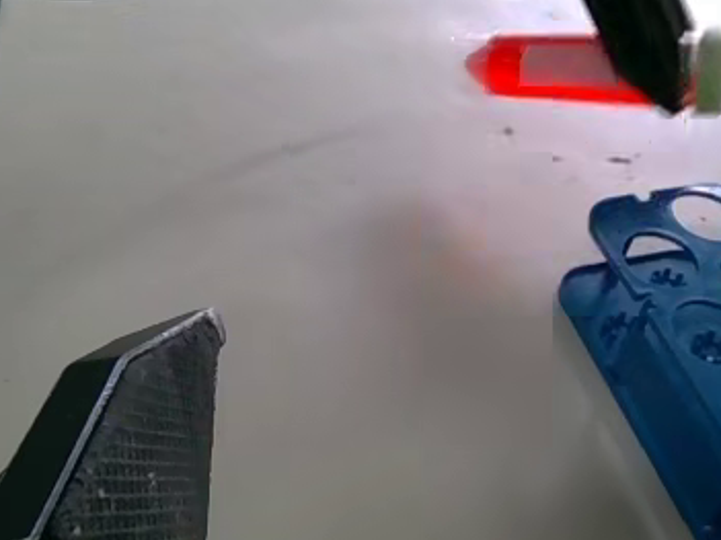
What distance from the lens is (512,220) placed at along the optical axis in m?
0.35

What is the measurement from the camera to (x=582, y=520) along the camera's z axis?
258mm

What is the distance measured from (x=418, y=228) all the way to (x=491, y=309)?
50mm

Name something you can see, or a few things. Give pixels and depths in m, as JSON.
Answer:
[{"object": "rack", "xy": [689, 329], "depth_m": 0.259}]

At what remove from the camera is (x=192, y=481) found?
89mm

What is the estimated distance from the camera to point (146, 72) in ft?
1.28

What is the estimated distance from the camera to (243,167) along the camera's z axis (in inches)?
13.96

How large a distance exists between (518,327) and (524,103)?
0.15 meters

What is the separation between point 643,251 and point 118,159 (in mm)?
219

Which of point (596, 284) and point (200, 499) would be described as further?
point (596, 284)

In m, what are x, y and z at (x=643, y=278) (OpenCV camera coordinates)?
(0.096, 0.003, 0.269)

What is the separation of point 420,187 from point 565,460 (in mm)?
141

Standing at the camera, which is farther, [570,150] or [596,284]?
[570,150]

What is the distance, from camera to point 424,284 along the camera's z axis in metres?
0.32

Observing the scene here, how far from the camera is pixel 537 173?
0.38m

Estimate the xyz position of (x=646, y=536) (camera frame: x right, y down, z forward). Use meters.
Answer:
(0.093, 0.087, 0.256)

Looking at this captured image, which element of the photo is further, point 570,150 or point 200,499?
point 570,150

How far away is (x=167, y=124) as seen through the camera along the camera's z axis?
36.8cm
